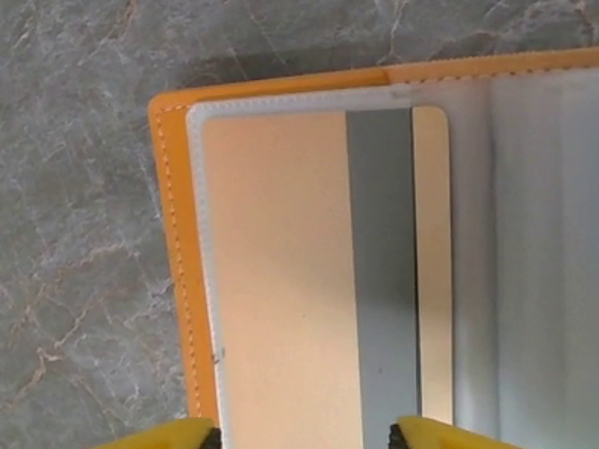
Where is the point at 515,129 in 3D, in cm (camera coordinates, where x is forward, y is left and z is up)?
(9.0, -3.3, 1.5)

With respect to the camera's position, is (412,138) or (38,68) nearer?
(412,138)

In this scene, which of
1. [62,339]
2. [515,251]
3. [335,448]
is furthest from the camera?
[62,339]

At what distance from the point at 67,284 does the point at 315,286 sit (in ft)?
0.339

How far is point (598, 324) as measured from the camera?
8.8cm

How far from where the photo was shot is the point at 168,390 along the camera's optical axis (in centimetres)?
16.9

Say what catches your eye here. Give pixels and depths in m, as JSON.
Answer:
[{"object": "peach credit card", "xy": [274, 301], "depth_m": 0.125}]

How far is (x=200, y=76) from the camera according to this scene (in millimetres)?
137

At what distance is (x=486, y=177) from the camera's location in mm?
94

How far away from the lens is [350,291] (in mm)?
113

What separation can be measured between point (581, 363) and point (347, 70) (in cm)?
6.6

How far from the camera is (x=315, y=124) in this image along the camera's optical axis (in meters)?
0.110

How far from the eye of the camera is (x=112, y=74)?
0.153 meters

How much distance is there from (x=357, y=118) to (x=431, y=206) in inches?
0.80

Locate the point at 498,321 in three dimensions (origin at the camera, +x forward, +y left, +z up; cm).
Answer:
(9.7, -3.3, -1.6)

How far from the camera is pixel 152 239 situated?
15.9 cm

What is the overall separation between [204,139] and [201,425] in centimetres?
6.3

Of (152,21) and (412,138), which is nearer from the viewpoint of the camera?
(412,138)
